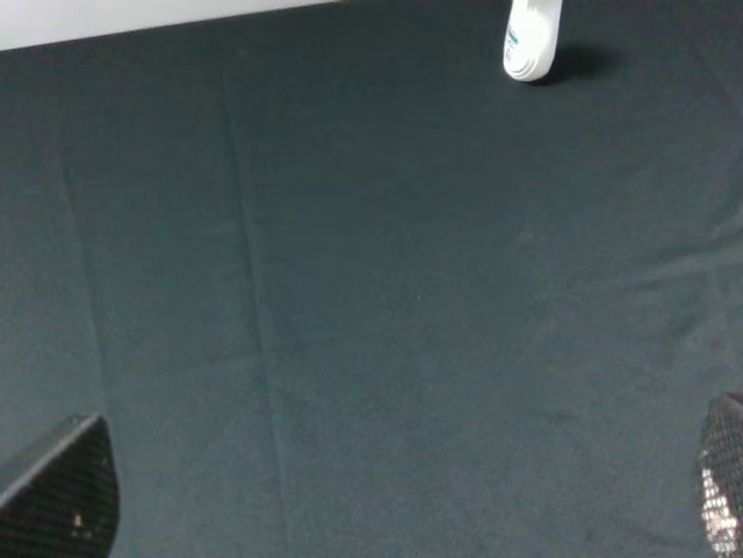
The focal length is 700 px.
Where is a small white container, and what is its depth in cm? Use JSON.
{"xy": [533, 41], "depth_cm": 56.6}
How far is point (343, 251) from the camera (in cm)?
52.2
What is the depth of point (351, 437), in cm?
44.5
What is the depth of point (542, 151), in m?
0.568
